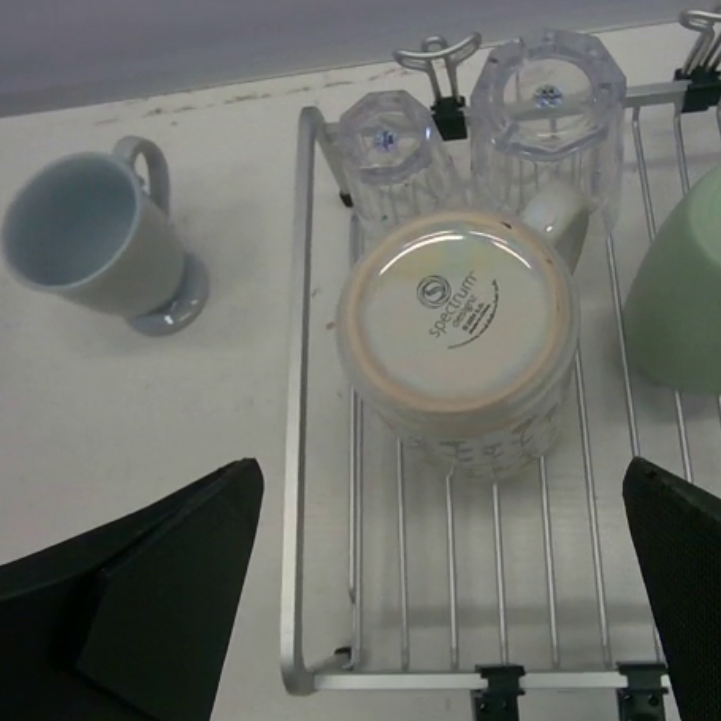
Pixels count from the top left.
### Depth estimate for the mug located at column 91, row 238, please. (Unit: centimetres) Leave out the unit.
38.6

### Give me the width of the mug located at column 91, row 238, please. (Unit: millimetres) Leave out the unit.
84

